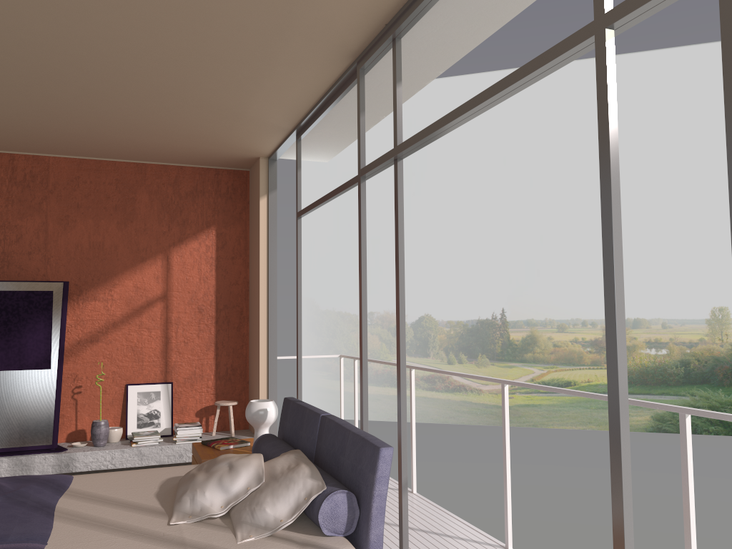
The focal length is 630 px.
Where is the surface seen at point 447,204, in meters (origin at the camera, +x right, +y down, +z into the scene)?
(3.00, -2.58, 23.21)

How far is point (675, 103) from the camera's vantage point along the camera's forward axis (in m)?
21.0

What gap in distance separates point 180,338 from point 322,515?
14.8 ft

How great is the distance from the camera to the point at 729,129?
5.33 ft

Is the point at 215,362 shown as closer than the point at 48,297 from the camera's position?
No

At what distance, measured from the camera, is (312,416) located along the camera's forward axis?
11.5 feet

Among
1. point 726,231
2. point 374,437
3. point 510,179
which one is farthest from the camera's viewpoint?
point 510,179

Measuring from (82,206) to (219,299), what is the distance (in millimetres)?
1687

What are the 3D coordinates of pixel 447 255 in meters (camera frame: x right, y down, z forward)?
(2.96, -0.69, 23.10)

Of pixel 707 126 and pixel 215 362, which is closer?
pixel 215 362

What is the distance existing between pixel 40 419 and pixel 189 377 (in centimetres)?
147

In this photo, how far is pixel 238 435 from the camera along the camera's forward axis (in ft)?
21.5

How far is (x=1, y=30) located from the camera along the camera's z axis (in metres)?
3.68

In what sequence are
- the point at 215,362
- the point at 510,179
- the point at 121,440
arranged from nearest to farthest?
the point at 121,440 → the point at 215,362 → the point at 510,179

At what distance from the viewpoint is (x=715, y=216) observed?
2038 cm

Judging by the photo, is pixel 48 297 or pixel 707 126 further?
pixel 707 126

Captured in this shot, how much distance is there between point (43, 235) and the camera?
6.35 m

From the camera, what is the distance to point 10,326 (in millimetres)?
5821

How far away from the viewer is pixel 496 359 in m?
22.3

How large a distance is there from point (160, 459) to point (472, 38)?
4673mm

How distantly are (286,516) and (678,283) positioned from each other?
2080 cm

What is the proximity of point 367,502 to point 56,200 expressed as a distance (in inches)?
205

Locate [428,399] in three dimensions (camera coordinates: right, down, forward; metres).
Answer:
(2.27, 4.53, 23.00)
